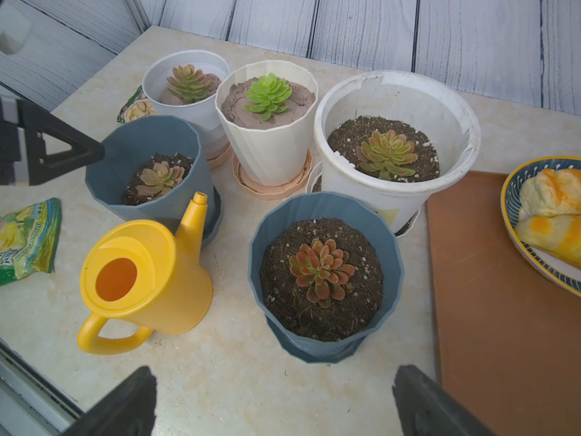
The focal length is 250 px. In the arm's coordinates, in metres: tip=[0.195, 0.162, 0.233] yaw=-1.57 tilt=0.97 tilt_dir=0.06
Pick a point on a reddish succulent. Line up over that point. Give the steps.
Reddish succulent: at (321, 273)
Where the gripper would land: (297, 374)
Error right in the picture: about 0.029 m
Error up in the picture: about 0.079 m
Picture right, in the arm's axes = (cos(yaw), sin(yaw)) = (cos(-1.57), sin(-1.57)) = (0.001, -1.000)
Picture up, in the arm's axes = (-sin(yaw), cos(yaw)) = (1.000, 0.001)
Move = error right * picture right + error up * picture up = 0.029 * (0.001, -1.000) + 0.079 * (1.000, 0.001) = (0.079, -0.029) m
Goal = tip + move = (0.195, 0.162) + (0.079, -0.029) = (0.274, 0.133) m
Length of the move = sqrt(0.079^2 + (-0.029)^2) = 0.084 m
Lined up already (within 0.02 m)? 0.084 >= 0.02, so no
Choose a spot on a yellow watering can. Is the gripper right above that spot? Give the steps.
Yellow watering can: at (146, 275)
Where the gripper would land: (297, 374)
Error right in the picture: about -0.135 m
Error up in the picture: about 0.074 m
Picture right, in the arm's axes = (cos(yaw), sin(yaw)) = (cos(-1.57), sin(-1.57)) = (0.001, -1.000)
Picture up, in the arm's axes = (-sin(yaw), cos(yaw)) = (1.000, 0.001)
Move = error right * picture right + error up * picture up = -0.135 * (0.001, -1.000) + 0.074 * (1.000, 0.001) = (0.074, 0.135) m
Goal = tip + move = (0.195, 0.162) + (0.074, 0.135) = (0.269, 0.297) m
Length of the move = sqrt(0.074^2 + 0.135^2) = 0.154 m
Lined up (within 0.02 m)? 0.154 >= 0.02, so no
